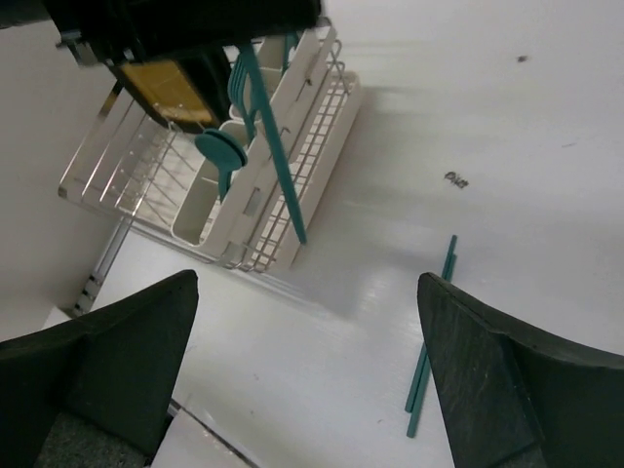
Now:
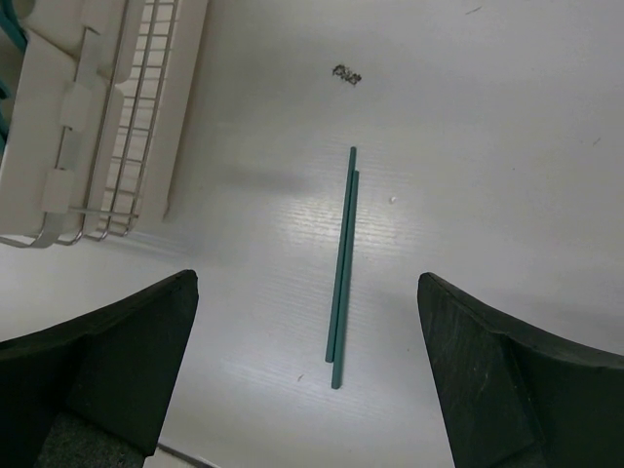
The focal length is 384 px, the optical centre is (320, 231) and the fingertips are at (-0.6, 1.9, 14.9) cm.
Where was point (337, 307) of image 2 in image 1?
[422, 365]
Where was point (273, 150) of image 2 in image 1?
[387, 229]
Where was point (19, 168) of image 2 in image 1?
[227, 209]
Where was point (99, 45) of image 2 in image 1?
[288, 139]
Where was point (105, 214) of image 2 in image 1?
[257, 252]
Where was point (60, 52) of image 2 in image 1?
[266, 142]
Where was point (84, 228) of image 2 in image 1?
[243, 260]
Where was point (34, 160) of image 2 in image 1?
[235, 206]
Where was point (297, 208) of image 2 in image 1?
[401, 278]
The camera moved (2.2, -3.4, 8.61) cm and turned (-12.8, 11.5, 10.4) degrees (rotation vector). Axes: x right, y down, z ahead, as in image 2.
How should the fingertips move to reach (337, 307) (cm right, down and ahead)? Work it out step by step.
In image 1: (422, 365)
Lens distortion: small
Corrected for the turn = (422, 365) rotated by (12.8, -11.5, -10.4) degrees = (353, 260)
Parallax in y = 260 - 307 = -47 px
Pixels from centre = 260 - 231 = 29 px
Depth = (focal length × move down - pixels from centre × move ahead) / parallax = (384 × (-3.4) - 29 × 8.61) / (-47) = (-1305.6 - 249.69) / (-47) = -1555.29 / (-47) = 33.1 cm
Right of the camera = (x - centre x) × depth / focal length = (337 - 320) × 33.1 / 384 = 1.5 cm
Down from the camera = (y - centre y) × depth / focal length = (307 - 231) × 33.1 / 384 = 6.6 cm
From the fingertips = (right, down, depth) - fingertips = (1.5, 6.6, 33.1) - (-0.6, 1.9, 14.9) = (2.1, 4.7, 18.2) cm
Between the fingers? no
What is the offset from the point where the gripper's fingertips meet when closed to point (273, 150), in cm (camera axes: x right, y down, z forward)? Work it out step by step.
In image 1: (387, 229)
Lens distortion: small
Corrected for the turn = (387, 229) rotated by (12.8, -11.5, -10.4) degrees = (301, 137)
Parallax in x = 301 - 273 = 28 px
Pixels from centre = 301 - 320 = -19 px
Depth = (focal length × move right - pixels from centre × move ahead) / parallax = (384 × 2.2 - (-19) × 8.61) / 28 = (844.8 - (-163.59)) / 28 = 1008.39 / 28 = 36.0 cm
Right of the camera = (x - centre x) × depth / focal length = (273 - 320) × 36.0 / 384 = -4.4 cm
Down from the camera = (y - centre y) × depth / focal length = (150 - 231) × 36.0 / 384 = -7.6 cm
From the fingertips = (right, down, depth) - fingertips = (-4.4, -7.6, 36.0) - (-0.6, 1.9, 14.9) = (-3.8, -9.5, 21.1) cm
Between the fingers? no
